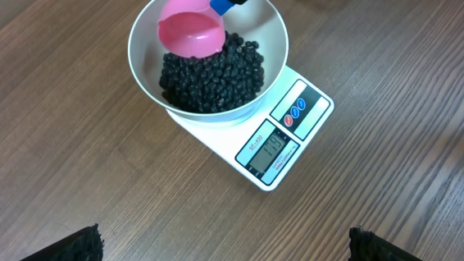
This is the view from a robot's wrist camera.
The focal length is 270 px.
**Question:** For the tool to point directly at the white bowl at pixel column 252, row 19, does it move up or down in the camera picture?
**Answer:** Up

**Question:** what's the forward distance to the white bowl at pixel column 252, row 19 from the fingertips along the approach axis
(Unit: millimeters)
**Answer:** Approx. 287mm

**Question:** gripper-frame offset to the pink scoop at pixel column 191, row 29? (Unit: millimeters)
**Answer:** 43mm left; 62mm up; 240mm forward

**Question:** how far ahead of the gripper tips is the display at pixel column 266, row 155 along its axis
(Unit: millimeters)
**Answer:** Approx. 222mm

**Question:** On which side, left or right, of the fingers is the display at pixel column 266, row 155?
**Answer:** Right

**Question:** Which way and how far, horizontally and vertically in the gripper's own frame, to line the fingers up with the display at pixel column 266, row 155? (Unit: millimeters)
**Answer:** 43mm right; 81mm down

